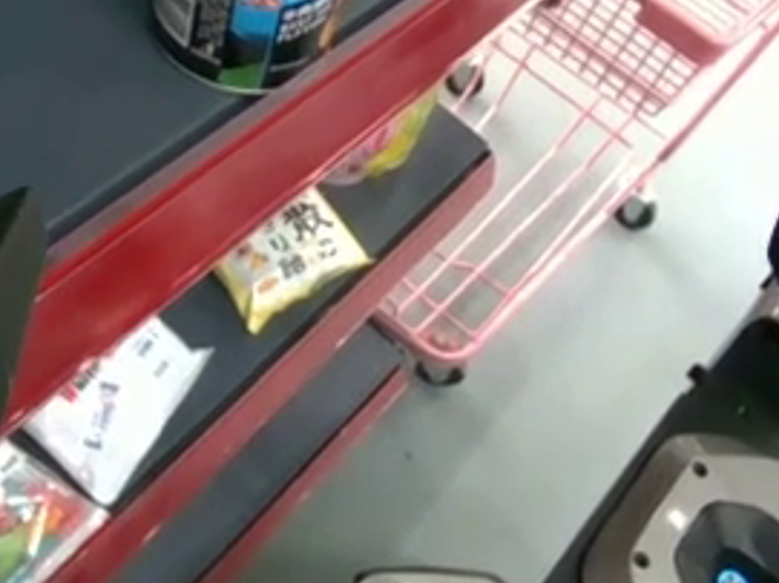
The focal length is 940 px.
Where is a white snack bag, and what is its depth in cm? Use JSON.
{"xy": [99, 423], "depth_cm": 65.7}
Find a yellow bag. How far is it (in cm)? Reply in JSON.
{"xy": [303, 251], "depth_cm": 78.1}
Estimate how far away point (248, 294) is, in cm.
74.8
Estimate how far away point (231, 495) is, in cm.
110.1
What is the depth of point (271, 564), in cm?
118.4
